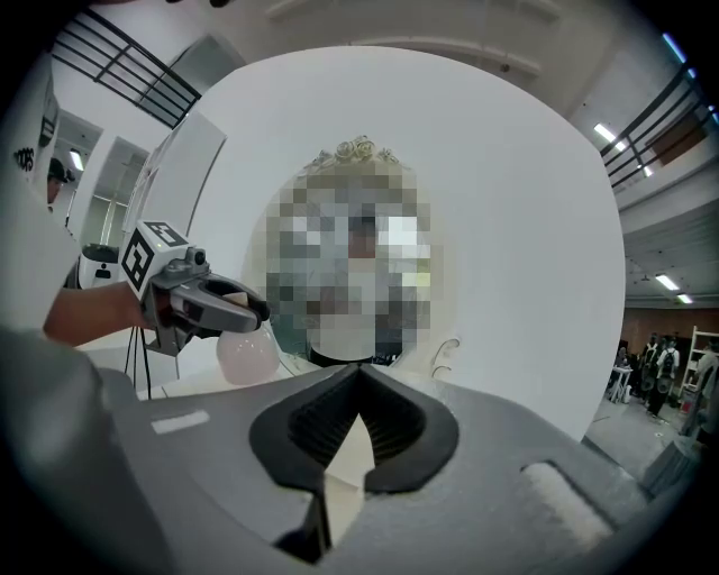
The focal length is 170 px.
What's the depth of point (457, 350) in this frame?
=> 30.9 cm
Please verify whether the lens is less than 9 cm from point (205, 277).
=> no
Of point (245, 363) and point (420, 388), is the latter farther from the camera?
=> no
